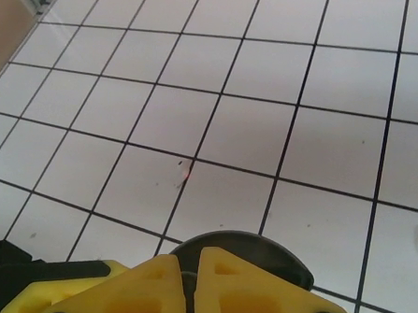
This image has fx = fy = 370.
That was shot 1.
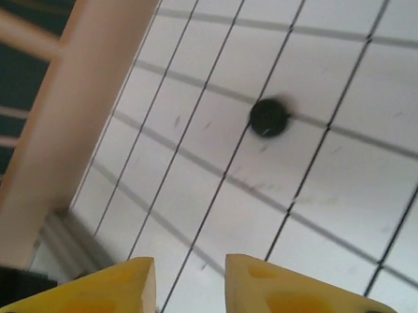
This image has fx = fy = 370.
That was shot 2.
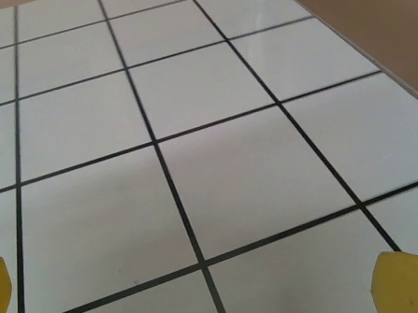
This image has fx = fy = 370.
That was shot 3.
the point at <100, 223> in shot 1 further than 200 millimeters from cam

yes

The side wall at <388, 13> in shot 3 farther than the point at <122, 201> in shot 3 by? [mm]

115 millimeters

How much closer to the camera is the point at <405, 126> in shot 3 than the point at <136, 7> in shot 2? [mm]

446 millimeters

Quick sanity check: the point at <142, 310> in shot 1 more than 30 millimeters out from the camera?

yes

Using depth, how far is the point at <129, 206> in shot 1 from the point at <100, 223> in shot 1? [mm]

40 millimeters

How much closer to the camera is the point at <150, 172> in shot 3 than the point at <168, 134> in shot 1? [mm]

225 millimeters

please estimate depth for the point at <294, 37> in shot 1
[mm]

508 millimeters

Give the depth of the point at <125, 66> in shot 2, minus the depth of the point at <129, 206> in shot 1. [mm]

246 millimeters

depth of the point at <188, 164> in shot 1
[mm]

448 millimeters

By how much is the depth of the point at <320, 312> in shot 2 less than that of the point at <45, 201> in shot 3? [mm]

168 millimeters

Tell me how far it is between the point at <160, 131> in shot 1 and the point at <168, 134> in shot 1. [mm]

12 millimeters

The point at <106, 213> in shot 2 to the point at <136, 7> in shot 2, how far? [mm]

404 millimeters

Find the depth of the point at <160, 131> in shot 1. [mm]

479 millimeters

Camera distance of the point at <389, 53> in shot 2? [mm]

373 millimeters

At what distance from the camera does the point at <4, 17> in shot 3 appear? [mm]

414 millimeters

